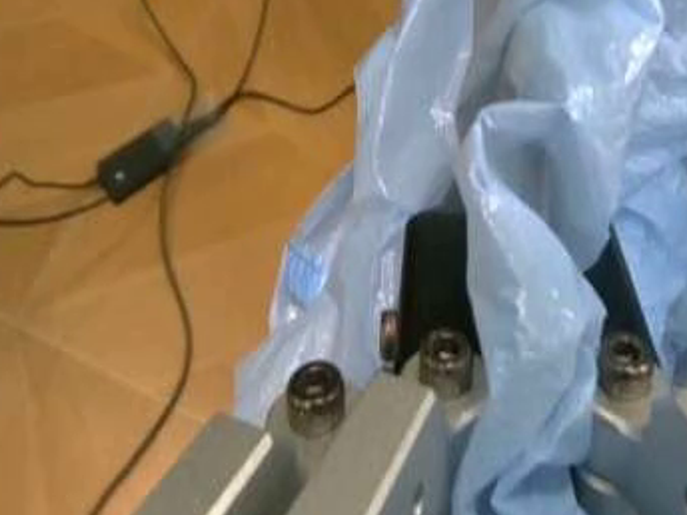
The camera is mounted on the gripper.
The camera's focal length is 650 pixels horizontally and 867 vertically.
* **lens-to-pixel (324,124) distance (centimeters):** 115.4
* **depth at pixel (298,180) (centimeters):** 110.2
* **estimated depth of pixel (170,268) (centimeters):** 101.1
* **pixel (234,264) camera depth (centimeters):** 102.7
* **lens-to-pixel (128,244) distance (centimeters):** 101.5
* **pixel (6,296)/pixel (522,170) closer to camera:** pixel (522,170)
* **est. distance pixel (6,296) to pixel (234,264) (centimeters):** 29.8
